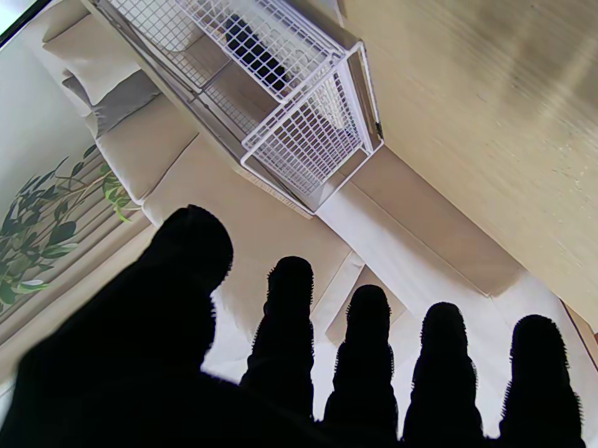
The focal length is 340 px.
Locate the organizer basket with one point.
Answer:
[273,80]

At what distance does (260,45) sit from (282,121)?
4.11 inches

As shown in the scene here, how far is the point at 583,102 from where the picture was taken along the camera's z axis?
16.9cm

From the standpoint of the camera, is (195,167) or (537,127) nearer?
(537,127)

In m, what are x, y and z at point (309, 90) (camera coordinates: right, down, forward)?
(0.011, -0.134, 0.342)

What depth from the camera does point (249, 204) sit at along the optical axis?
609 mm

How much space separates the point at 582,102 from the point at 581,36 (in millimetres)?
40

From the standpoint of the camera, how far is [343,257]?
0.553 m

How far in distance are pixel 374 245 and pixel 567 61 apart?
15.11 inches

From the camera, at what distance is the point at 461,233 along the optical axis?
490 millimetres

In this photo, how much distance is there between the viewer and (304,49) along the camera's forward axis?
34.5 cm

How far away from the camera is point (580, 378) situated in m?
0.422

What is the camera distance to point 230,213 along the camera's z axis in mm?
610

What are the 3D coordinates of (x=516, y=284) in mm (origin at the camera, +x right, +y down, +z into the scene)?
(309, 86, 456)

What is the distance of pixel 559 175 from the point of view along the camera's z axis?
22.6cm

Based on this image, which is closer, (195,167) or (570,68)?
(570,68)

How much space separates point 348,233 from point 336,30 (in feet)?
0.966

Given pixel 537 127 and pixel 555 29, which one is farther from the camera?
pixel 537 127
